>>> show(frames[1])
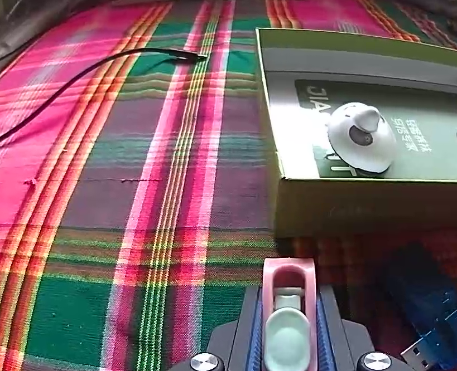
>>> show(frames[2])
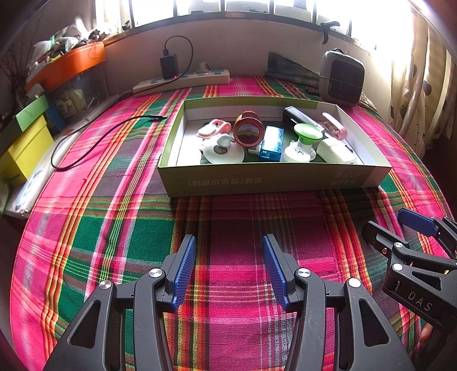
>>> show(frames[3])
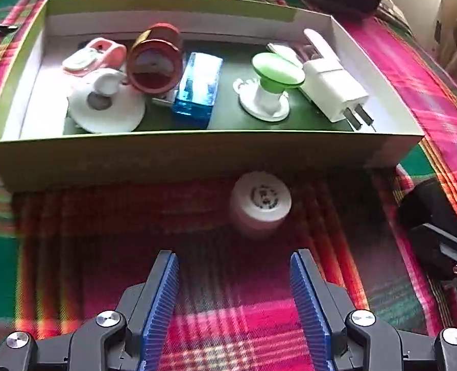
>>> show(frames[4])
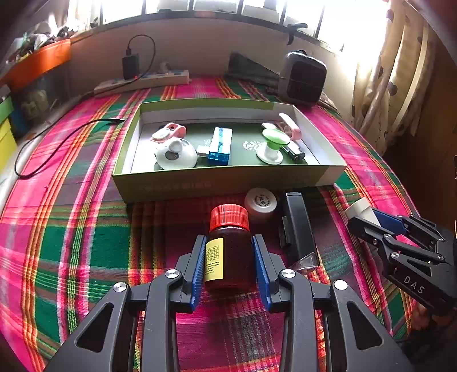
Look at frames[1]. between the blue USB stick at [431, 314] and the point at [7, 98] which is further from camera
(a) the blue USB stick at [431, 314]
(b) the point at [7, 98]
(b)
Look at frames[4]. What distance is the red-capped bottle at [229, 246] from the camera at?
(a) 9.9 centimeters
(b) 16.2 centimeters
(a)
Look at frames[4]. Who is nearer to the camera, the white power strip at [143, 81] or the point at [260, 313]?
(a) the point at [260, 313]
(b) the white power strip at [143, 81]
(a)
